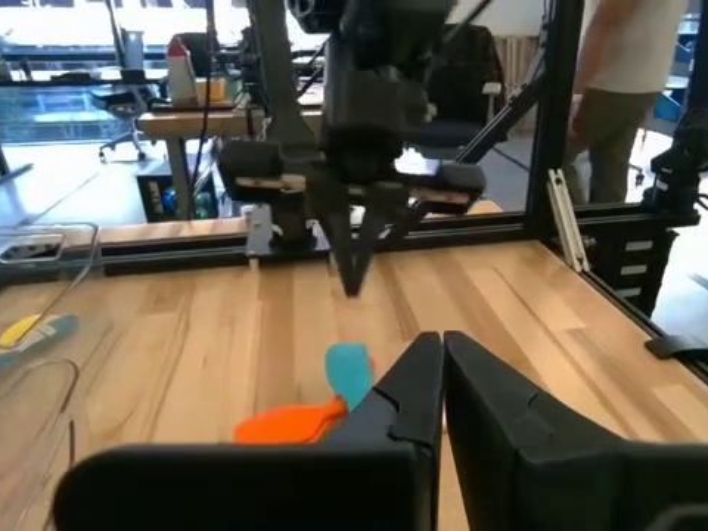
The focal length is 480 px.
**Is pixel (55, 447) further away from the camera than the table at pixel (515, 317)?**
No

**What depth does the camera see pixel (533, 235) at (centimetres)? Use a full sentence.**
Measured from the camera, pixel (533, 235) is 69.6 centimetres away.

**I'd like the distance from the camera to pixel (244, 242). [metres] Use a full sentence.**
The distance from the camera to pixel (244, 242) is 0.697 metres.

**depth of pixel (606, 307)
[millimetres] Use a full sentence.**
Pixel (606, 307) is at a depth of 524 millimetres.

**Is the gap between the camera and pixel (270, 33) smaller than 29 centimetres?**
No

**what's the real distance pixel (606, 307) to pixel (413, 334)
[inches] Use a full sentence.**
The actual distance between pixel (606, 307) and pixel (413, 334) is close to 9.1 inches.

